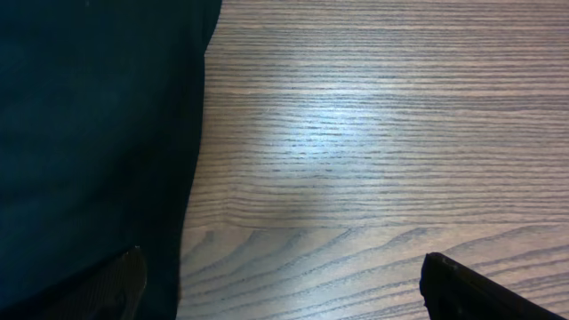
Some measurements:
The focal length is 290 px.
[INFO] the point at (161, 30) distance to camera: 0.168 metres
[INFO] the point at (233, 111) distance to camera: 0.187 metres
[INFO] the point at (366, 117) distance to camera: 0.193 metres
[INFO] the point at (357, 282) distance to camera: 0.202 metres
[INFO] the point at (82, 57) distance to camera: 0.164 metres
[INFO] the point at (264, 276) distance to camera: 0.198 metres
